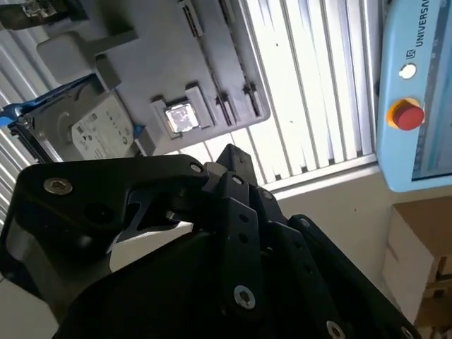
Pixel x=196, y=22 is 0.8 inches above the table.
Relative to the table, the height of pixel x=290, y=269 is 11.7 inches.
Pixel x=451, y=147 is 1.3 inches above the table.
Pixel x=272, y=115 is 0.0 inches above the table.
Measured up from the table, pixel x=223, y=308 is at 12.4 inches.
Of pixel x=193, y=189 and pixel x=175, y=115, pixel x=175, y=115 is lower.
